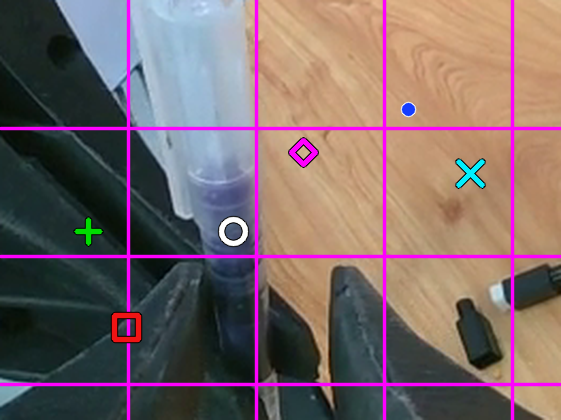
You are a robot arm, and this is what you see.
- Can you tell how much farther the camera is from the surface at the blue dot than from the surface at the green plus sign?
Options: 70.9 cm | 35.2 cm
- 35.2 cm
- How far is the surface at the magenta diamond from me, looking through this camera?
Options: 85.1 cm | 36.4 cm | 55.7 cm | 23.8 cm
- 55.7 cm
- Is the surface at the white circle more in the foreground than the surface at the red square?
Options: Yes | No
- No
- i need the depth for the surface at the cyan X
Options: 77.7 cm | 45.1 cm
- 45.1 cm
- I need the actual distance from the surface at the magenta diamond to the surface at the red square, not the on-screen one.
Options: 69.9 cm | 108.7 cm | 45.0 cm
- 45.0 cm
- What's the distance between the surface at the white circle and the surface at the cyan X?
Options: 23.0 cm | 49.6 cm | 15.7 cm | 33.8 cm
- 33.8 cm
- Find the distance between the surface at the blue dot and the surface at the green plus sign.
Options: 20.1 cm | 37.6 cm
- 37.6 cm
